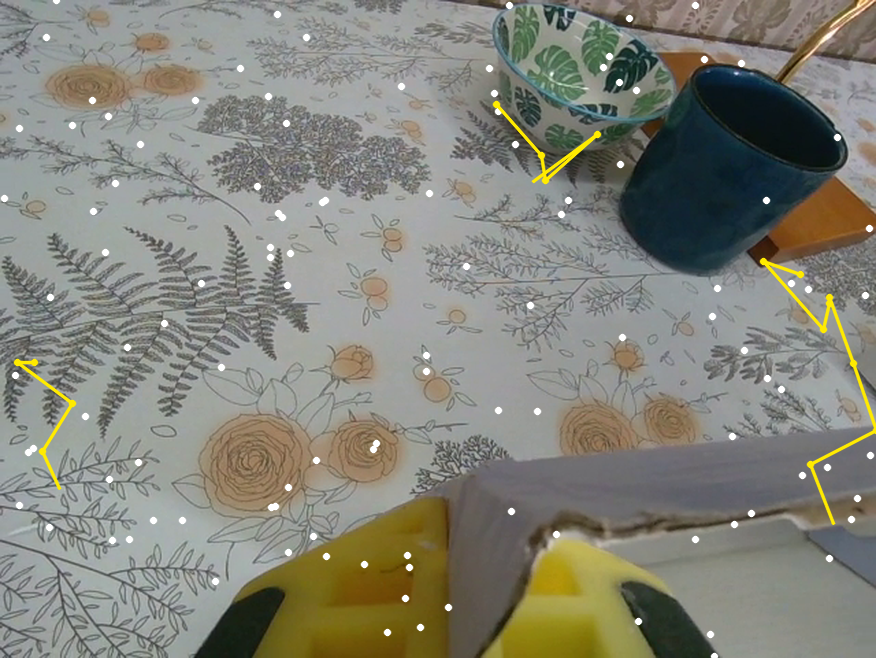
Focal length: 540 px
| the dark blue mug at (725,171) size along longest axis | 12 cm. |
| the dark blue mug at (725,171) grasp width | 8 cm. |
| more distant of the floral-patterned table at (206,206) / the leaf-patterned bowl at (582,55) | The leaf-patterned bowl. |
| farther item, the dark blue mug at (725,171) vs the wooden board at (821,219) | The wooden board. |
